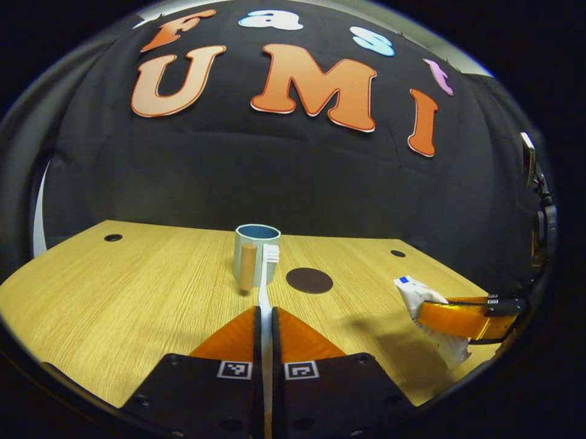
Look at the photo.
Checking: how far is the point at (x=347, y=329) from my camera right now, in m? 0.238 m
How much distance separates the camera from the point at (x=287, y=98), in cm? 45.3 cm
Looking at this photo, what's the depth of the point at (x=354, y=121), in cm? 50.3 cm
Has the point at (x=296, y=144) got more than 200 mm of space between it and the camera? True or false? true
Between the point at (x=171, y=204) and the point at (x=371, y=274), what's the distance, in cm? 61.6 cm
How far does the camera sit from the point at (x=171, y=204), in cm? 53.0 cm
